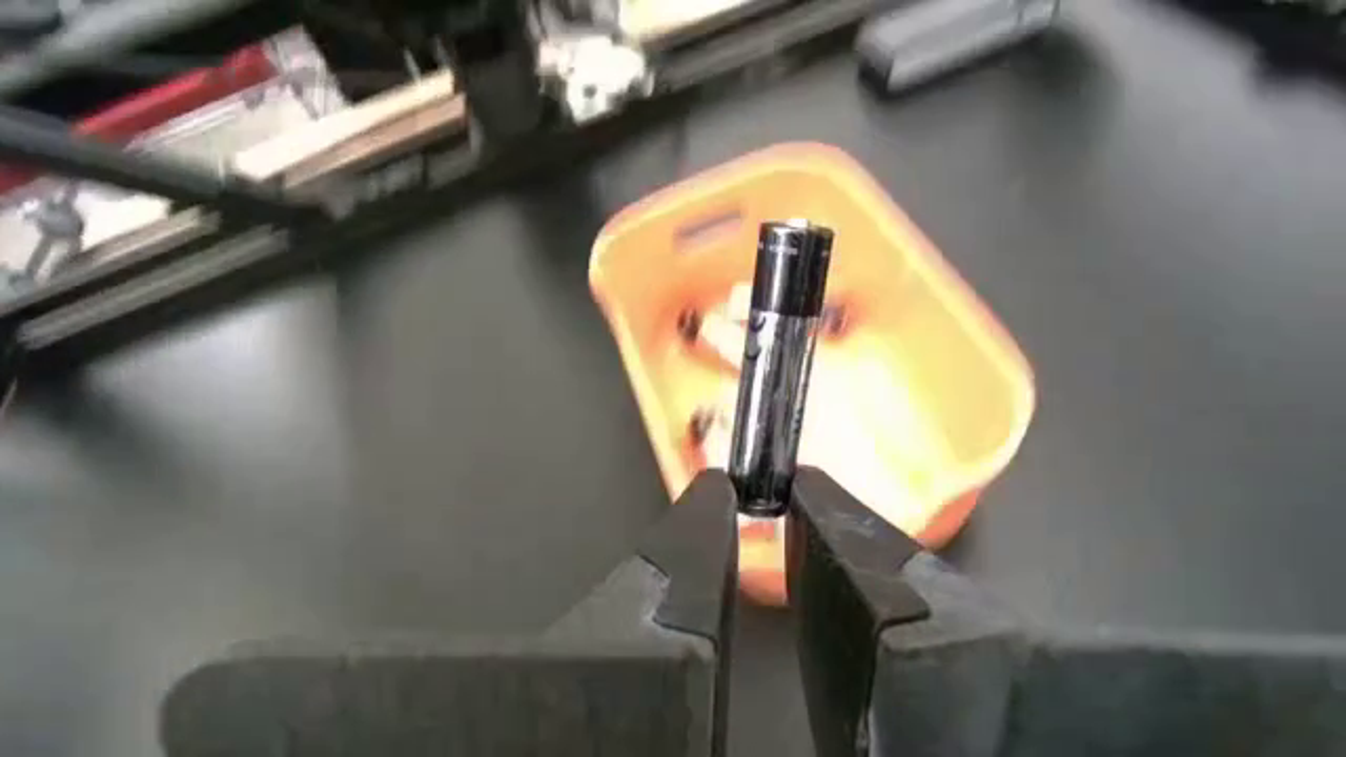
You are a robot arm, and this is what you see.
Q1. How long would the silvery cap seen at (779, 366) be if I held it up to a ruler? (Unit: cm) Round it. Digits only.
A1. 5

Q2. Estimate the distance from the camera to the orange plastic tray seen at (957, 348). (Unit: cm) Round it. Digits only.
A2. 22

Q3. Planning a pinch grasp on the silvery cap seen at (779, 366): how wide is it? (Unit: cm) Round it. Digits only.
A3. 1

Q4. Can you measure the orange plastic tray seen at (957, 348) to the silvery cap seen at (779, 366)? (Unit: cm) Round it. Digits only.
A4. 14

